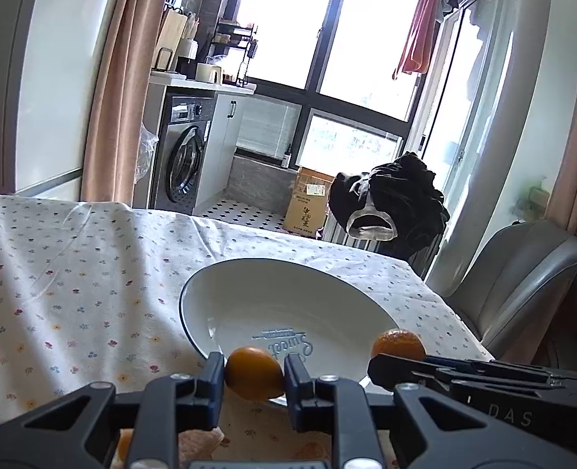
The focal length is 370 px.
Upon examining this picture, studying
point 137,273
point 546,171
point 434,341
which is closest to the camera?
point 137,273

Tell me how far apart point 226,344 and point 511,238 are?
1.175 metres

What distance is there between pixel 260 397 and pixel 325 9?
297.2cm

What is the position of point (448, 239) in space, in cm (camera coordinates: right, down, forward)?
(61.7, 0.7, 131.1)

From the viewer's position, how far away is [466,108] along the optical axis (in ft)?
5.667

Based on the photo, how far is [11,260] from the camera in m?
0.293

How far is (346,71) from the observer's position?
8.468ft

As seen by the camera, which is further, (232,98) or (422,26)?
(232,98)

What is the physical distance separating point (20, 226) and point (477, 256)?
135.3 cm

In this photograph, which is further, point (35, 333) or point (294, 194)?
point (294, 194)

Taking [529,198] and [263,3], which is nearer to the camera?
[529,198]

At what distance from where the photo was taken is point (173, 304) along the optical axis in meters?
0.328

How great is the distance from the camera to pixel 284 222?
2611 mm

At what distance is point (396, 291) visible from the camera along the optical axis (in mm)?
495

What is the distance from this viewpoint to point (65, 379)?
0.666 feet

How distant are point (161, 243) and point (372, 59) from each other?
2.583 meters

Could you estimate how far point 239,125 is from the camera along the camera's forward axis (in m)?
2.724

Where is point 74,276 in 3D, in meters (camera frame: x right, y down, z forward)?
(-0.215, 0.038, 0.321)

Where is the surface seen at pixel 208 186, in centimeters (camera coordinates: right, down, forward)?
(-54.1, -33.5, 243.7)

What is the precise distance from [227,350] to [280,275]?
0.387 feet

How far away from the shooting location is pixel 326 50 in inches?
99.87

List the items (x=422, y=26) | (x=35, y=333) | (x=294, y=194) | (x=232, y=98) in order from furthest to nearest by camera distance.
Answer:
(x=294, y=194), (x=232, y=98), (x=422, y=26), (x=35, y=333)

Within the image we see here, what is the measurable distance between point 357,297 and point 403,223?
922 millimetres
